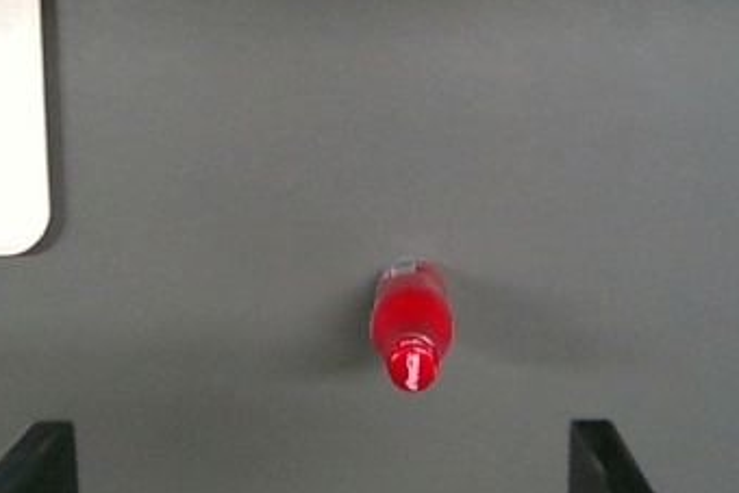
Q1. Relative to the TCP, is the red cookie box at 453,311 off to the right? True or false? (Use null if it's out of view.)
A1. null

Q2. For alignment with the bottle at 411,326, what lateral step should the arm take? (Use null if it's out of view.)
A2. 34mm to the right to line up with the bottle at 411,326.

